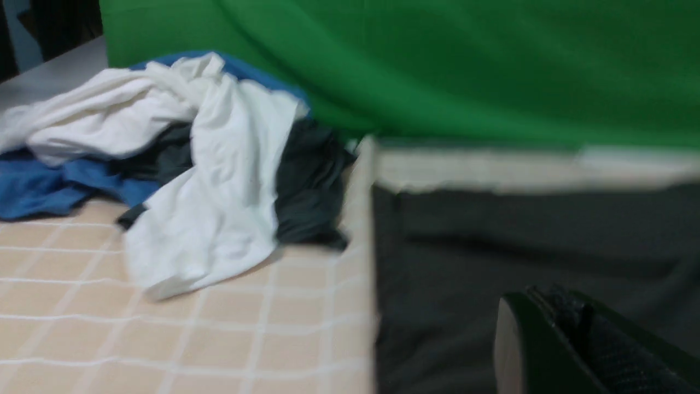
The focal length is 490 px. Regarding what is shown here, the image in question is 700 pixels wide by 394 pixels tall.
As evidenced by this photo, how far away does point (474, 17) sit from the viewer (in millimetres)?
584

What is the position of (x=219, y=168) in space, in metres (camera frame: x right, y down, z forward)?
(-0.119, -0.031, 0.446)

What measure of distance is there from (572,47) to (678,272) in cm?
30.3

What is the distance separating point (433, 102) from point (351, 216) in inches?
9.07

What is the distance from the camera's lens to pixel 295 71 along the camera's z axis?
2.020 ft

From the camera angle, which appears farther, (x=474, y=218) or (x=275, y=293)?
(x=474, y=218)

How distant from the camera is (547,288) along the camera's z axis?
0.392m

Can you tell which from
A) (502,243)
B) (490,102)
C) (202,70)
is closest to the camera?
(502,243)

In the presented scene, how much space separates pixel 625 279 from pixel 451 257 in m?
0.139

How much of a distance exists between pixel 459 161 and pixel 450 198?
4.79 inches

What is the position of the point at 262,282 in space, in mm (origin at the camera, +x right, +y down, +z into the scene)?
(-70, 63, 389)

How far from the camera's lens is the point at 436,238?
458 mm

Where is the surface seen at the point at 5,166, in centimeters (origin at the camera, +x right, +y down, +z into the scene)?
(-34.0, -3.6, 48.7)

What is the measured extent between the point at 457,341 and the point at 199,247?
21.3cm

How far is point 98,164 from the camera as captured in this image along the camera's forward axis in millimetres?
488

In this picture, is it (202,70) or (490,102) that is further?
(490,102)

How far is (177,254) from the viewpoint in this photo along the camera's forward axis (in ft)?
1.272

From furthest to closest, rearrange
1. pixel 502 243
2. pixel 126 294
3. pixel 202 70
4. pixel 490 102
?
pixel 490 102
pixel 202 70
pixel 502 243
pixel 126 294

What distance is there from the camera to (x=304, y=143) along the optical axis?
20.12 inches

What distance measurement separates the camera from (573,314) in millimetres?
103

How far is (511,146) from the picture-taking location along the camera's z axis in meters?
0.652

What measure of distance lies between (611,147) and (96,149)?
0.617m

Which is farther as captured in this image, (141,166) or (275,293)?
(141,166)
